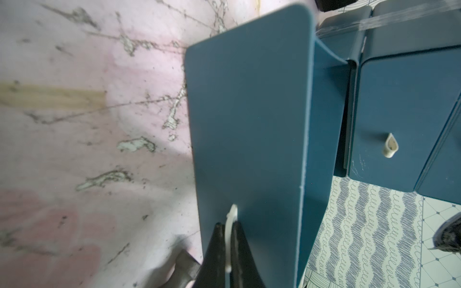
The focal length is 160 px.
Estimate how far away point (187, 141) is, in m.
0.104
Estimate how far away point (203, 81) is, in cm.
8.6
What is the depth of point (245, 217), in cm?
8.5
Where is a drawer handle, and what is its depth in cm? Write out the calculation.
Pixel: (391, 146)
Edge pixels: (387, 157), (394, 137)
Size in the image = √((394 - 387)² + (157 - 137)²) = 21 px
Physical size ≈ 2.2 cm
Depth = focal length × physical size / size in the image = 160 × 2.2 / 21 = 16.8 cm
